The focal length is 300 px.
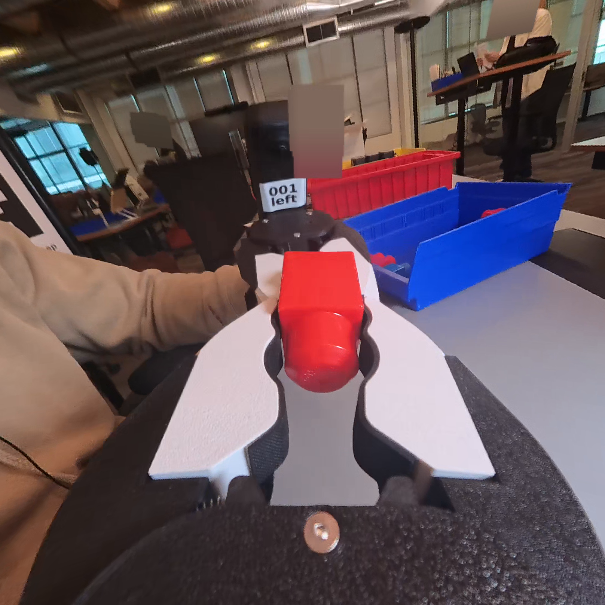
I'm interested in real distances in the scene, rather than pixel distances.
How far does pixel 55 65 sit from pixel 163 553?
6.586 meters

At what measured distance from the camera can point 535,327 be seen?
1.073 ft

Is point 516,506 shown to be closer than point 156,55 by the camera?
Yes

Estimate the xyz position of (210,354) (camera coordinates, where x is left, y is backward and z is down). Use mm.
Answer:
(29, -96, 17)

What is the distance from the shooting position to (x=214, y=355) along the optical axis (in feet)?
0.312

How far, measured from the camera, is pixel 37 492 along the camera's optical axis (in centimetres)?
25.8

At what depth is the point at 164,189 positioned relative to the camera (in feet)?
3.996

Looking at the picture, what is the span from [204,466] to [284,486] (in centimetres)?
21.0

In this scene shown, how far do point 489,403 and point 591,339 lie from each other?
0.330 m

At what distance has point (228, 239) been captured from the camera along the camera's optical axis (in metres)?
1.341

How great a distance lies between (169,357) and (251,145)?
1.033 feet

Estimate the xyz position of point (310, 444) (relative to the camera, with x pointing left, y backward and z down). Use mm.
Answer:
(-8, -267, 130)

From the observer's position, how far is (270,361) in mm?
96

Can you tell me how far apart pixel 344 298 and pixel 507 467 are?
0.071 meters

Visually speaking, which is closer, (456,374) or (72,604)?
(72,604)

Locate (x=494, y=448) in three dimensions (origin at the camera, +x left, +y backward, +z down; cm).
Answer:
(-4.2, -6.2, 3.2)

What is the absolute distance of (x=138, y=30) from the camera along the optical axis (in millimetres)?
4410

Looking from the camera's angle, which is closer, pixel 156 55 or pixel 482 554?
pixel 482 554

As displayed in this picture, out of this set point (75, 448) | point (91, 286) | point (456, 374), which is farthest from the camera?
point (91, 286)

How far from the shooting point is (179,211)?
1.241 metres

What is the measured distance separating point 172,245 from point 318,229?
469.9 cm

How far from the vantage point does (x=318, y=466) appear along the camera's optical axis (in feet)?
0.804

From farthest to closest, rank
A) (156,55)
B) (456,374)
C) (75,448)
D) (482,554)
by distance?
1. (156,55)
2. (75,448)
3. (456,374)
4. (482,554)
